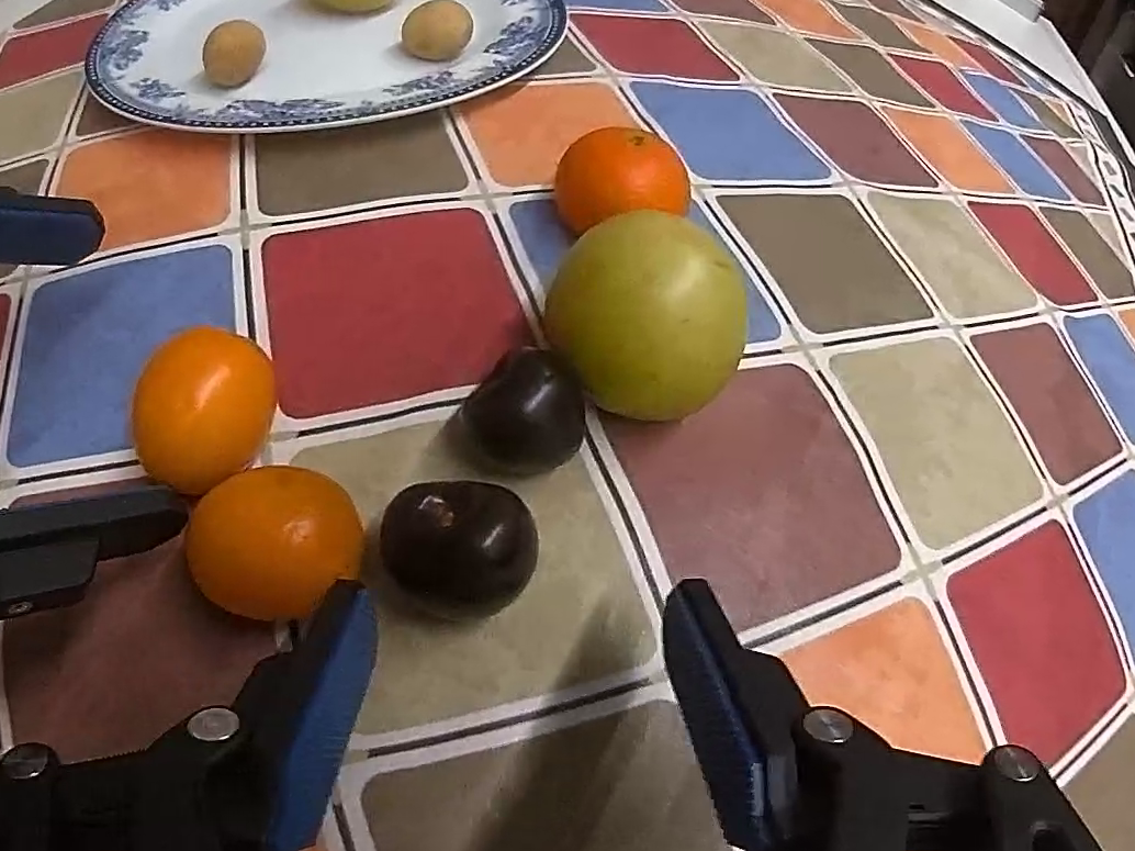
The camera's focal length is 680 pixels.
[request] If the aim is to nudge the tangerine at (274,537) so it ends up further from the large yellow-green fruit at (647,304), should the gripper contact the tangerine at (274,537) on its left or right side from the camera's perspective?
[reply] right
[request] A puck slides from the tangerine at (274,537) horizontally toward the right border of the image. Will it go over the image's central vertical line?
[reply] yes
